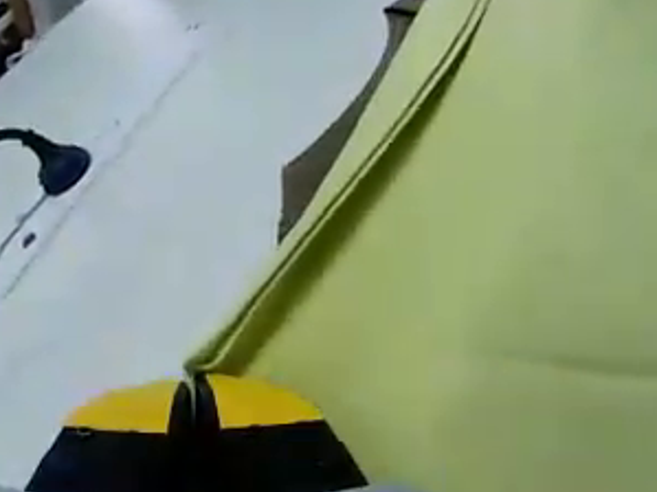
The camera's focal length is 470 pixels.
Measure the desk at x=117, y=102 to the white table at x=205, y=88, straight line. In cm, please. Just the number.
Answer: 9.5
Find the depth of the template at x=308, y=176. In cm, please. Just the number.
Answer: 17.2
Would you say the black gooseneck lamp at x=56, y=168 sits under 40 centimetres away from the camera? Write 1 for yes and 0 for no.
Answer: 1
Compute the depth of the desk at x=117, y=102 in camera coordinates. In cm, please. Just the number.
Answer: 30.4
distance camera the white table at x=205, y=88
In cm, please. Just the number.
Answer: 25.8
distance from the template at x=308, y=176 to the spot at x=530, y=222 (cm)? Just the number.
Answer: 8.6
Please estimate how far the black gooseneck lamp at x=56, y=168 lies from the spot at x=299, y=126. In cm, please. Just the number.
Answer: 15.5
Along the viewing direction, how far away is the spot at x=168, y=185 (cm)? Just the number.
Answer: 20.8
